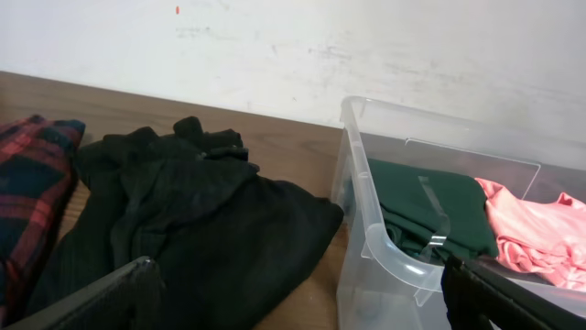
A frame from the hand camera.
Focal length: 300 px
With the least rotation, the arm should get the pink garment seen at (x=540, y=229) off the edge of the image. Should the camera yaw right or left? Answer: left
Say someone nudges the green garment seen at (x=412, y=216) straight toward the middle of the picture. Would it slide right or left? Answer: left
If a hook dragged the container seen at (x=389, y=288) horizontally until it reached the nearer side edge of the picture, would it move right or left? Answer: right
